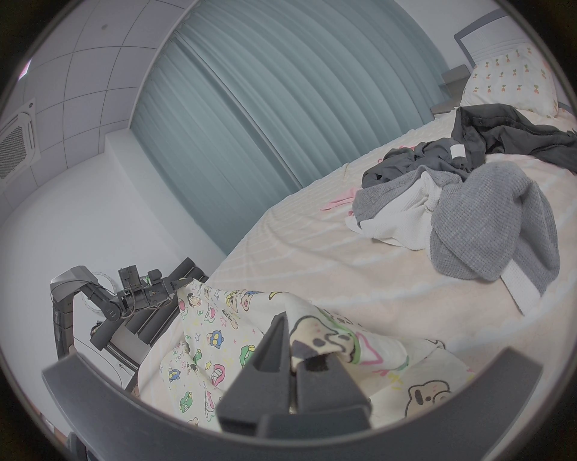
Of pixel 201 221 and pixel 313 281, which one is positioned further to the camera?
pixel 201 221

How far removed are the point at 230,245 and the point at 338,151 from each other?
186.6 centimetres

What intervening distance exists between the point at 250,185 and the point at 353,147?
1051 millimetres

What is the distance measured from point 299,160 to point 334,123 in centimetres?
42.6

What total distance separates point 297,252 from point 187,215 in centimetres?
227.3

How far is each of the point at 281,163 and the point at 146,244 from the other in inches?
77.05

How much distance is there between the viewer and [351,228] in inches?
13.24

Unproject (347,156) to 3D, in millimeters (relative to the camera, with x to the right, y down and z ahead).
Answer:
(490, -614, 1165)

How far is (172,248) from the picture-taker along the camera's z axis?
1.805 m

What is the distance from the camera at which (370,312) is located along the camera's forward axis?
0.543 ft

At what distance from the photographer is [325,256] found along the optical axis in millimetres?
318

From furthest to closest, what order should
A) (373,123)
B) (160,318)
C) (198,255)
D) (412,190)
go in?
1. (198,255)
2. (160,318)
3. (373,123)
4. (412,190)

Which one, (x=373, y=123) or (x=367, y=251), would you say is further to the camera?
(x=373, y=123)

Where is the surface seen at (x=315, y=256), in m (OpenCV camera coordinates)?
(0.061, 0.056, 0.339)

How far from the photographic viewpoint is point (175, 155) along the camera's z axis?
5.238 feet

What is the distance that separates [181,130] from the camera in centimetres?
138.9

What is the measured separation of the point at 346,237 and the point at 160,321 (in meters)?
1.784

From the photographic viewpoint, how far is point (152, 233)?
64.98 inches

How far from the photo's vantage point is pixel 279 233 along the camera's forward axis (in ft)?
2.081

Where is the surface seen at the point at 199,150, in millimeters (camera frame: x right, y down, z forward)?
(-1000, -910, 1483)

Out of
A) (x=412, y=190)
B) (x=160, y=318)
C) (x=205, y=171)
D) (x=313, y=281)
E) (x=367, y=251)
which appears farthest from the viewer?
(x=205, y=171)

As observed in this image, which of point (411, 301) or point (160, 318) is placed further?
point (160, 318)

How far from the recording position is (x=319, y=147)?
1187 millimetres
